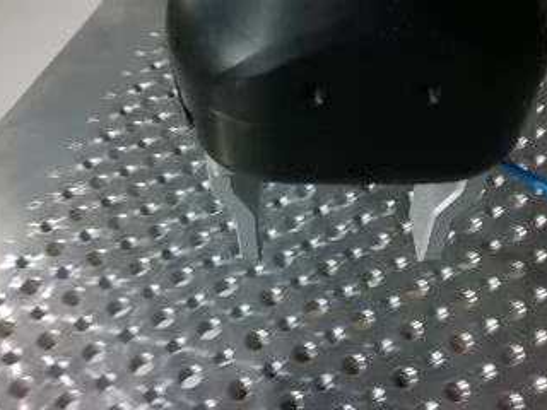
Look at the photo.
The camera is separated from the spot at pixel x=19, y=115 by 29.4 cm.
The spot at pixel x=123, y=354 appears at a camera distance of 20.8 cm.
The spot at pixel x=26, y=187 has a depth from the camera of 26.3 cm.
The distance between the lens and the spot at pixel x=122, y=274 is 23.1 cm.
